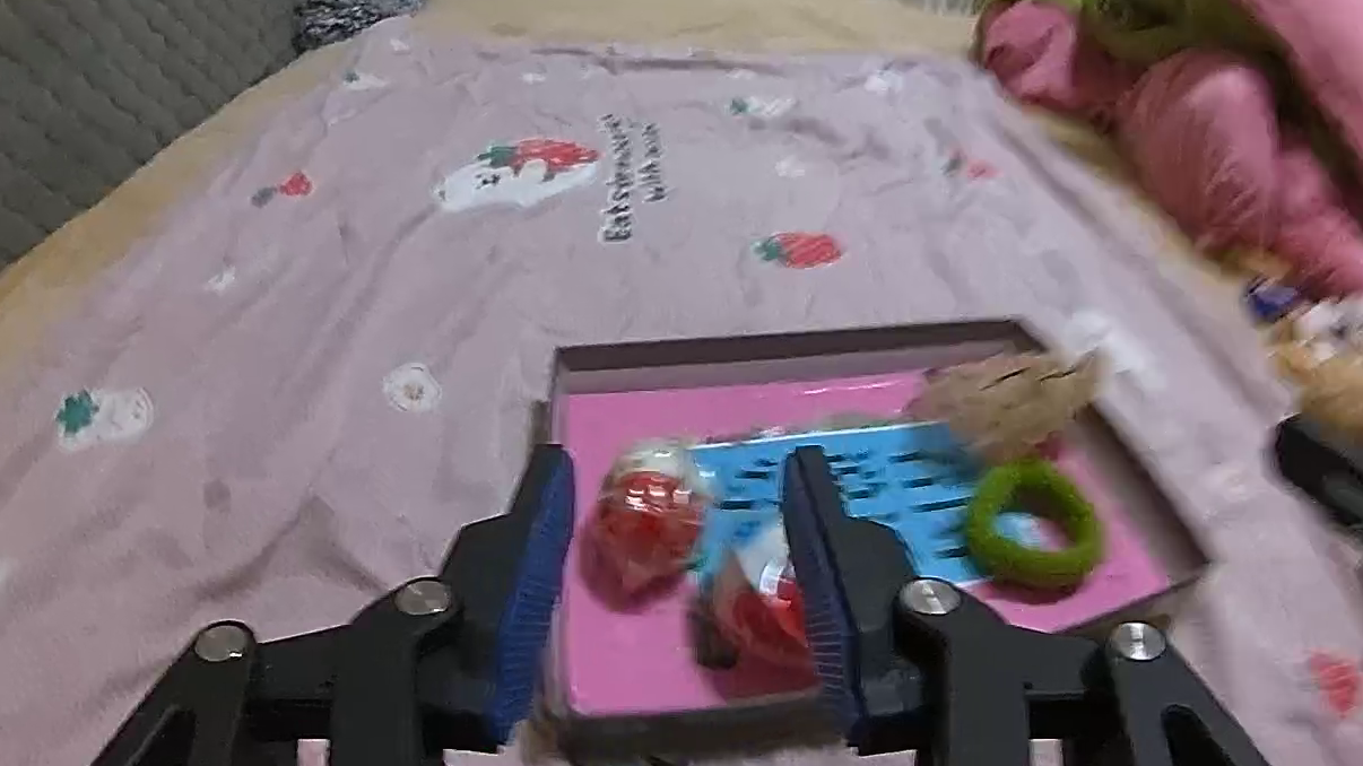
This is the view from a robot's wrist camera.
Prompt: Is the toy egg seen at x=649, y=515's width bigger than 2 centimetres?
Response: yes

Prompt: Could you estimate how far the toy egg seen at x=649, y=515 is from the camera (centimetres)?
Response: 27.2

